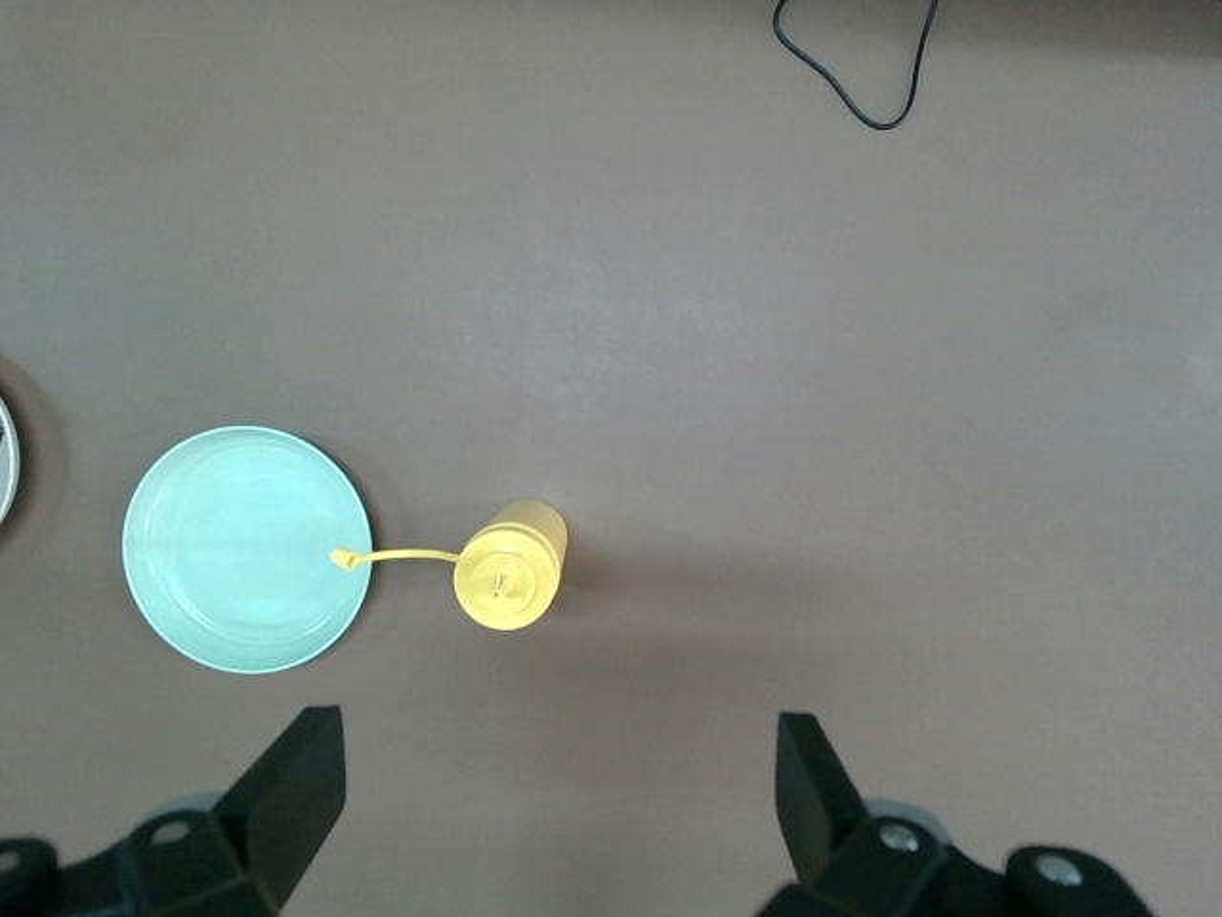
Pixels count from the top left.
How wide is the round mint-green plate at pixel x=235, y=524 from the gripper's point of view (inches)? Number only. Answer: 7.5
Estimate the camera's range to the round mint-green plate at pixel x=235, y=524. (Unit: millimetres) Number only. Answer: 597
